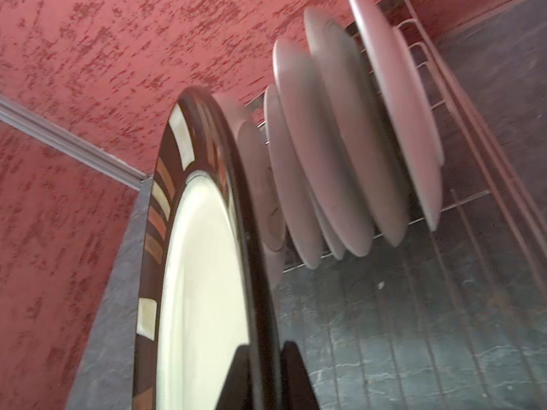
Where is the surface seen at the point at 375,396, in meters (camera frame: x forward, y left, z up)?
(0.324, -0.090, -0.158)

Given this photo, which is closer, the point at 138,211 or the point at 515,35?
the point at 515,35

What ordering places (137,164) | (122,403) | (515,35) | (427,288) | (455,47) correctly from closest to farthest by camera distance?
(427,288) < (515,35) < (455,47) < (122,403) < (137,164)

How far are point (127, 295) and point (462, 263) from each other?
62.3cm

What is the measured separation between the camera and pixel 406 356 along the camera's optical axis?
319 mm

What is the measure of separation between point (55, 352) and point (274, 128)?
0.749m

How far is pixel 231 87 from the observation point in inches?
22.81

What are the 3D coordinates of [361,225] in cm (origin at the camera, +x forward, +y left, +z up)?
(26.9, -6.8, -1.3)

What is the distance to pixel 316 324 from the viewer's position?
1.279 feet

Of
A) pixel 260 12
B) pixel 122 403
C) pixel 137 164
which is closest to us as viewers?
pixel 260 12

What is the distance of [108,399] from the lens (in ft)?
1.981

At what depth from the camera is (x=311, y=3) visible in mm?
423

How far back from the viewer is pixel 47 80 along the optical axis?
24.71 inches

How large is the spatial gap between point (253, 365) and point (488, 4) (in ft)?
1.592

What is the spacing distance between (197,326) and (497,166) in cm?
30.1

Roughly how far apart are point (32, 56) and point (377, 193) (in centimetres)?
65.5

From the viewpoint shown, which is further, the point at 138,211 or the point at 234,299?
the point at 138,211

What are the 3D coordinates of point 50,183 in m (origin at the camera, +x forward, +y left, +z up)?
(0.773, 0.523, 0.049)

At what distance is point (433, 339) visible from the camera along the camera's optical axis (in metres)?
0.310

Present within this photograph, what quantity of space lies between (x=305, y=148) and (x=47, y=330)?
770 mm

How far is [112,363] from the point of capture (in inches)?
25.16

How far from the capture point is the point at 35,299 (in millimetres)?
724

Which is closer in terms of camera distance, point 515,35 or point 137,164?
point 515,35
